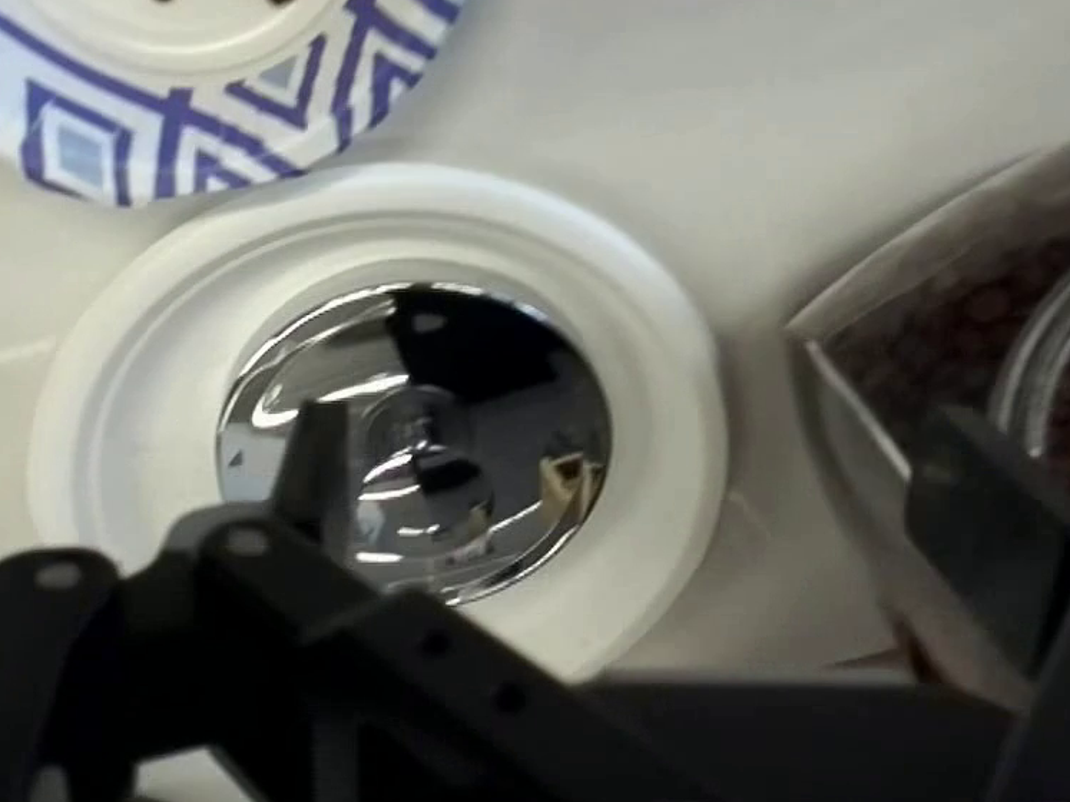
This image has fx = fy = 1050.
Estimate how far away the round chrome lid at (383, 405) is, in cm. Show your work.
Actual size ~ 12.6 cm
Endpoints: (269, 341), (584, 520)
Size in the image = sqrt((584 - 269)**2 + (520 - 341)**2) = 362 px
Distance from the camera = focal length * actual size / size in the image = 1050 * 12.6 / 362 = 36.5 cm
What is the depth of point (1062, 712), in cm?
8.2
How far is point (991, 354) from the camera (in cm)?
24.5
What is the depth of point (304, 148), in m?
0.260
